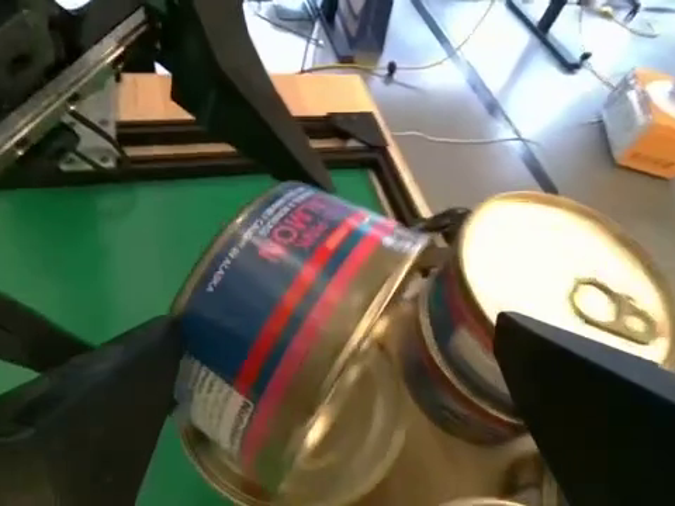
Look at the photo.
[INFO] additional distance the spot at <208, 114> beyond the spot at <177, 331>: 0.039 metres
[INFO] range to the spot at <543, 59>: 2.705 metres
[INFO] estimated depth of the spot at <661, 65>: 2.838 metres
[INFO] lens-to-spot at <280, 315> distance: 0.095 metres
